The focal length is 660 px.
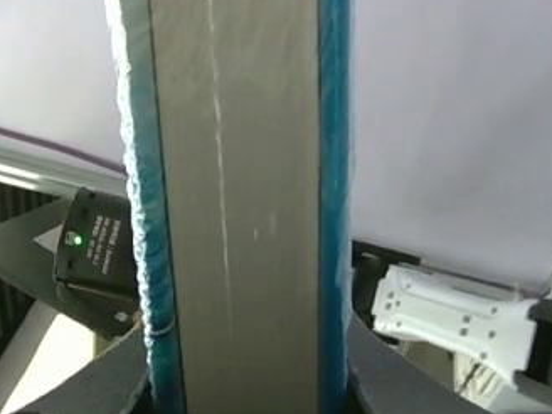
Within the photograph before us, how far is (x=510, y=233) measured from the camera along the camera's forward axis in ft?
2.58

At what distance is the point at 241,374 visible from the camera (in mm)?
73

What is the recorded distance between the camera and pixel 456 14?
62.5 cm

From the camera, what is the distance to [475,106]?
686 millimetres

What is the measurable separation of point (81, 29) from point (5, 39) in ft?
0.33

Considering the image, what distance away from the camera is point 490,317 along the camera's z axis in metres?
0.48

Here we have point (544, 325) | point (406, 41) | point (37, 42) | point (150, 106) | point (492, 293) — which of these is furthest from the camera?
point (492, 293)

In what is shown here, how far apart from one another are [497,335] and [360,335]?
0.40 meters

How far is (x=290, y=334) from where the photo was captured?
0.07 m

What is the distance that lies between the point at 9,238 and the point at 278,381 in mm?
811

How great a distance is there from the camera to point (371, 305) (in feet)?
2.00

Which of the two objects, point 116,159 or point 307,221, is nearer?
point 307,221

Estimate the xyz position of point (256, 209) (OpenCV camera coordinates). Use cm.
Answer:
(-0.2, 0.0, 6.5)

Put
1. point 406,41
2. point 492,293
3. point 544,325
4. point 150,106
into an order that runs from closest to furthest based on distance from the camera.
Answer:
point 150,106, point 544,325, point 406,41, point 492,293

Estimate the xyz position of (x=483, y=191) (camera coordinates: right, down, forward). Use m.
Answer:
(0.237, -0.018, 0.754)

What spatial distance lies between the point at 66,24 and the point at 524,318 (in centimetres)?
55.1

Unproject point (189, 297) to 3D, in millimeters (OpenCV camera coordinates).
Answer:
(-9, 9, 69)

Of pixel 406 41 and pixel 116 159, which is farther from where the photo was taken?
pixel 116 159

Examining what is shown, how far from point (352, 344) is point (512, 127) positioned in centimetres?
64.6

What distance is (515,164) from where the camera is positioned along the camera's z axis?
72.3cm

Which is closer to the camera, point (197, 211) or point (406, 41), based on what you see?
point (197, 211)

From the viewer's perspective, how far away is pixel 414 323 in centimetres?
55.4

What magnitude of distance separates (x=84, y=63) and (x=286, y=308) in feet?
2.39
